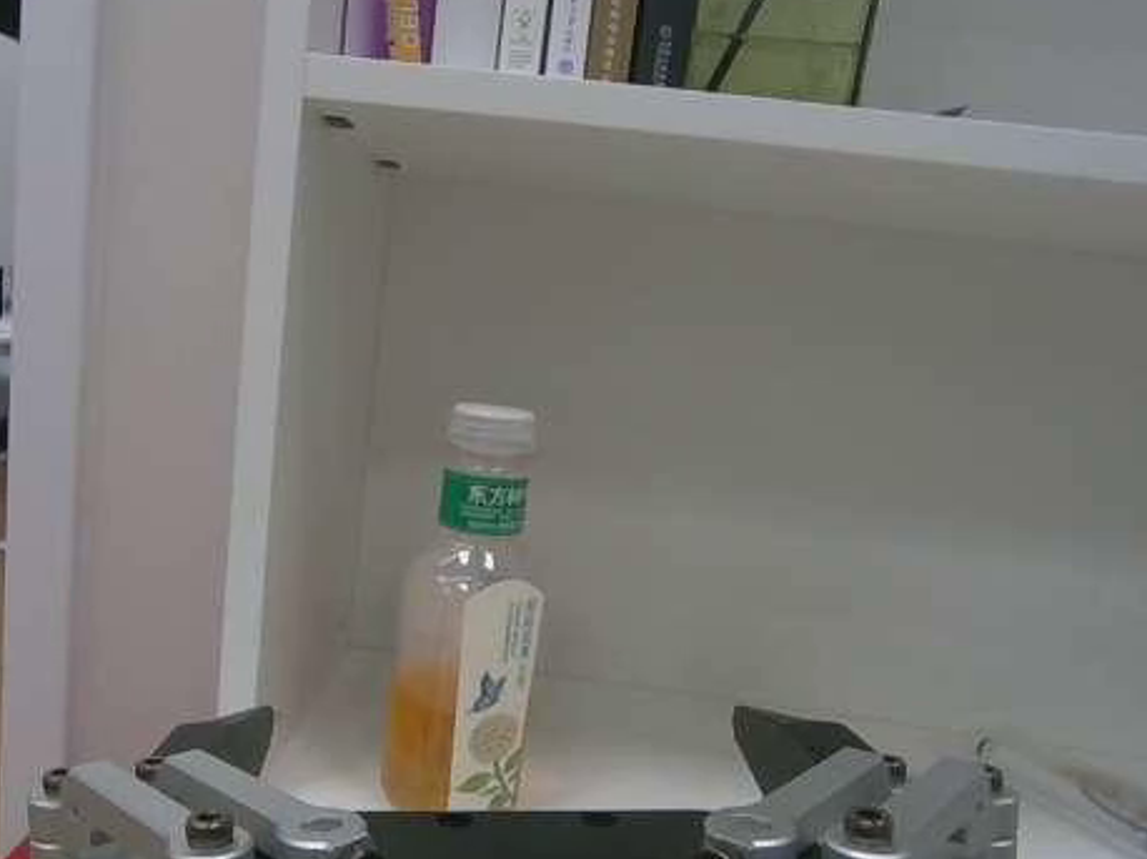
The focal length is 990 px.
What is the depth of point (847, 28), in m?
0.485
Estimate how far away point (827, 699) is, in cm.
67.9
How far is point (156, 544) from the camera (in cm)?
72.8
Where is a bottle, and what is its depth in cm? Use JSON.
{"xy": [467, 644], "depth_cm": 45.1}
